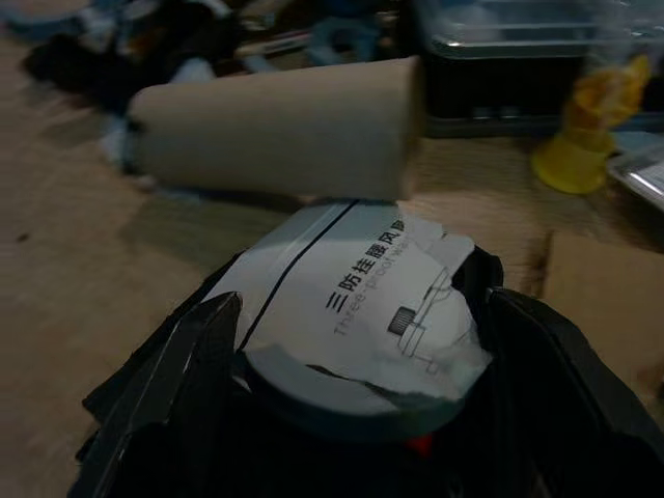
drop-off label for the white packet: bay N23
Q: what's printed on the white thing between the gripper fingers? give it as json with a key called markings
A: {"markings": ["black line", "chinese characters", "english text", "line drawing"]}
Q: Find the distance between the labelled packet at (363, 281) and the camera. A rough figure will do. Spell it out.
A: eleven centimetres
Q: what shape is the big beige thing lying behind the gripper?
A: it's a cylinder, a bit like a wide tube lying on its side.
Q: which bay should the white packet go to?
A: the white packet should go to bay N23.
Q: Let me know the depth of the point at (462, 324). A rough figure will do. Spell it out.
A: ten centimetres
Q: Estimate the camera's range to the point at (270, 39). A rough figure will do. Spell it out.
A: twenty-four centimetres
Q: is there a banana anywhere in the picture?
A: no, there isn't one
